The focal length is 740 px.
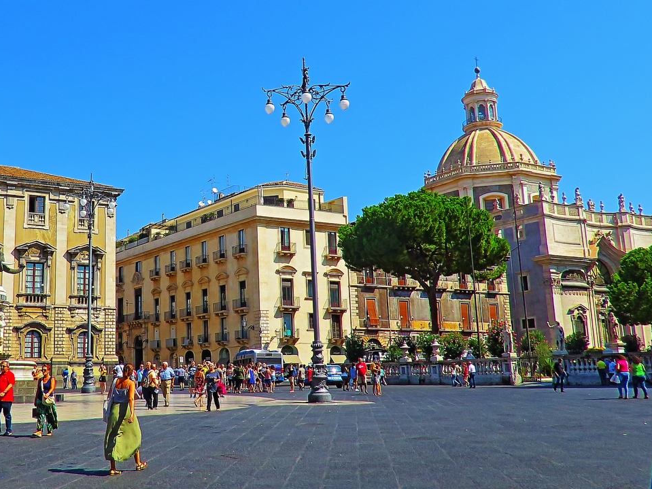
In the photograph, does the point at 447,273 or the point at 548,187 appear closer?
the point at 447,273

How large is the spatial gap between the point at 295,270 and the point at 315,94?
110ft

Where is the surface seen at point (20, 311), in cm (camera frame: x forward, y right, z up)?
(4289, -1794, -396)

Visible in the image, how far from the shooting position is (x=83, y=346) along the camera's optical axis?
4481cm

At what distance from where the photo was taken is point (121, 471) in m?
8.89

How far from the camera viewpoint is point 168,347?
59.7 metres

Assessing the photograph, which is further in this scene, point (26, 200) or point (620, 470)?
point (26, 200)

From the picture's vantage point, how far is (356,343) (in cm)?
5157

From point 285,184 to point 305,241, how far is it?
9139mm

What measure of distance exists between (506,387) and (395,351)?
13.6 meters

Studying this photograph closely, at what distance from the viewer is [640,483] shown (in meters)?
7.47

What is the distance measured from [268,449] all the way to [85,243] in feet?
125

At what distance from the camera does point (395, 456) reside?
9.78m

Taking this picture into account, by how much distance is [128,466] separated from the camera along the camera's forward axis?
9.29 m

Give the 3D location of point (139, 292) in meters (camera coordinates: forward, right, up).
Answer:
(64.68, -16.44, -4.26)

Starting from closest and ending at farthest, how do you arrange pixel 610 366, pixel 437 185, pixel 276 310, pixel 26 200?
pixel 610 366 → pixel 26 200 → pixel 276 310 → pixel 437 185

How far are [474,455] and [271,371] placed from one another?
31.6 meters

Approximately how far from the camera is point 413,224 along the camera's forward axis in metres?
48.7

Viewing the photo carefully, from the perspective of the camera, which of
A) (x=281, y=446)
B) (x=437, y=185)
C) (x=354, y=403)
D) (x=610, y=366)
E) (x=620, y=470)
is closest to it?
(x=620, y=470)

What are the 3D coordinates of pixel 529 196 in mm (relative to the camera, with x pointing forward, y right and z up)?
(69804, 19169, 4539)

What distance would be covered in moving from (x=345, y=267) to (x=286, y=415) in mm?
39956

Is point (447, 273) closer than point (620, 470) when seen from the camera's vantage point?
No

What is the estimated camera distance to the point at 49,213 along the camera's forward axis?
45250mm
